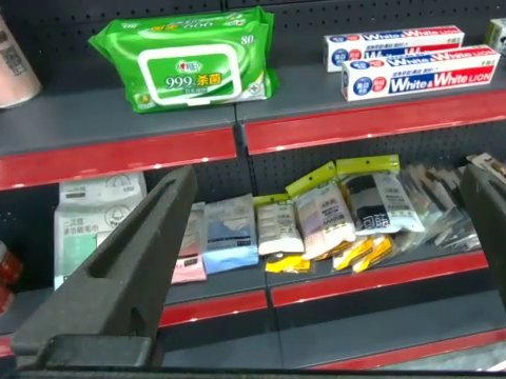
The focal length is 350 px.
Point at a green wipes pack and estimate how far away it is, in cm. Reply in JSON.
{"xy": [187, 59], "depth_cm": 41.1}
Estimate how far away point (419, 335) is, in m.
0.978
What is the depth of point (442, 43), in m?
0.513
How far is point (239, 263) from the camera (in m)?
0.742
